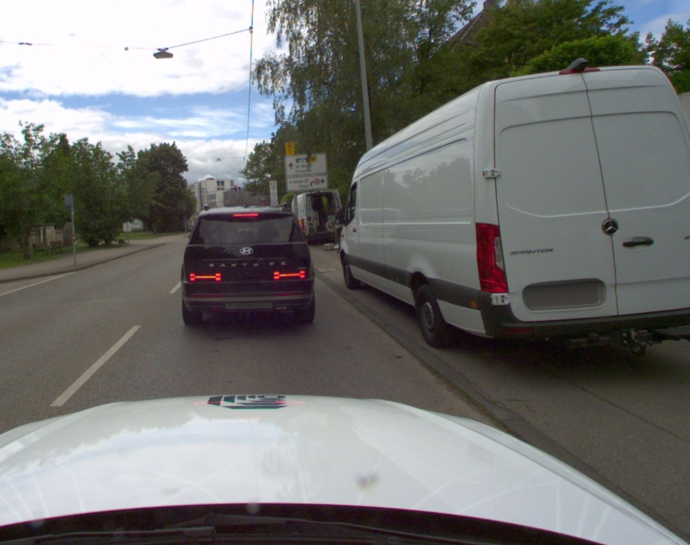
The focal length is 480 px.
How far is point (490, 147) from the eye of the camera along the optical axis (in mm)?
4320

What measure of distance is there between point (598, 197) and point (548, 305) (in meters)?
0.97

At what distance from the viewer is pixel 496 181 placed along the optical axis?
431 centimetres

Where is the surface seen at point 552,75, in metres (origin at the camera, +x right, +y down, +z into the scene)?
(1.70, -1.67, 4.35)

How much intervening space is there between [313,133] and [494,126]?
18.6 meters

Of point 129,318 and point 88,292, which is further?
point 88,292

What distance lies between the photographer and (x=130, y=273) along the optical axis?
13883 mm

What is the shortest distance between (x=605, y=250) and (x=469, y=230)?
3.34 ft

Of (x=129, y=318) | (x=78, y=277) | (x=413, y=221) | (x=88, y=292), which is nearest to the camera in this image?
(x=413, y=221)

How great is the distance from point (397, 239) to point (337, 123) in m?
14.6

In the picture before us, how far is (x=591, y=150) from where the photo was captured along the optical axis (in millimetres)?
4401

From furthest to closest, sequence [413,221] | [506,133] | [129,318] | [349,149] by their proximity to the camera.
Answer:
1. [349,149]
2. [129,318]
3. [413,221]
4. [506,133]

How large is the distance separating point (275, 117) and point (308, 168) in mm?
3104

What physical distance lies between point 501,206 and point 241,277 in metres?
3.18

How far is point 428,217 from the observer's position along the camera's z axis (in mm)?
5369

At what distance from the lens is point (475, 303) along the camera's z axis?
457cm

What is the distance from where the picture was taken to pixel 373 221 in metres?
7.50

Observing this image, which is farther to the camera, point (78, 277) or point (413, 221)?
point (78, 277)

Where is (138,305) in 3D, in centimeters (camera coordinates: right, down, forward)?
(-367, 61, 800)

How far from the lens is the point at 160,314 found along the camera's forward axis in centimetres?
729

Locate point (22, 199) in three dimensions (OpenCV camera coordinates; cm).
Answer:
(-1497, -322, 1937)

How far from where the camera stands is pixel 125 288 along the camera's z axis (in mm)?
10276
